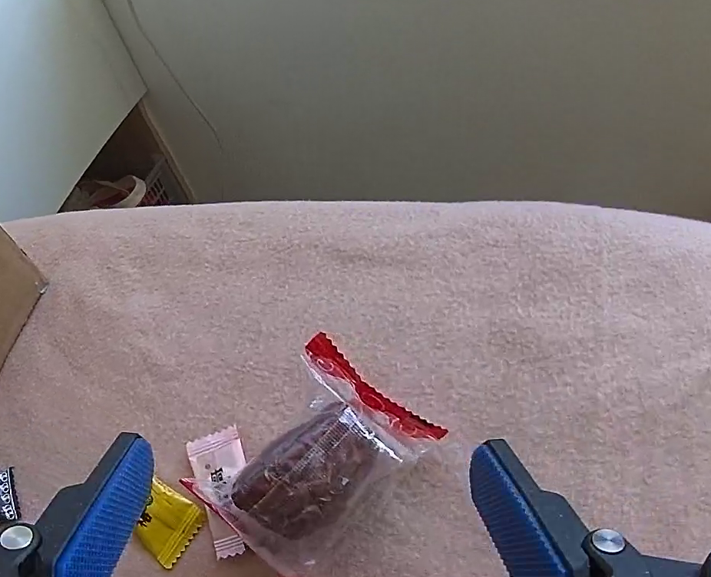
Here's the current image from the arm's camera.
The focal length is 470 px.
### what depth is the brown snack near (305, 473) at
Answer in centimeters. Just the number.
12.9

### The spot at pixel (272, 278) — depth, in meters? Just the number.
0.216

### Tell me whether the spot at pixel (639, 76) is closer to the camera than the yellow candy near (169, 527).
nope

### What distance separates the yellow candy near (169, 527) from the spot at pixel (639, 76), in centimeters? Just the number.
67.1

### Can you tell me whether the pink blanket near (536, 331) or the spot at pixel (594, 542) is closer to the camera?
spot at pixel (594, 542)

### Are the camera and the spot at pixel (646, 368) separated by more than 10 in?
nope

